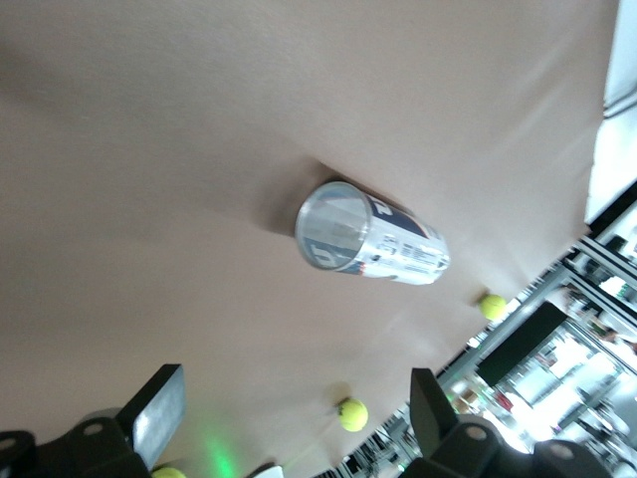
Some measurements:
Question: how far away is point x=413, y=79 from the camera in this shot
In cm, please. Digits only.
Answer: 32.3

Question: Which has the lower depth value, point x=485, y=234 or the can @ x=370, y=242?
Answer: can @ x=370, y=242

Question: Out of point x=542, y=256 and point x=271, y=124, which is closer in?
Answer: point x=271, y=124

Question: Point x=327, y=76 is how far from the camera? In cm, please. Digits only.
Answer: 27.3

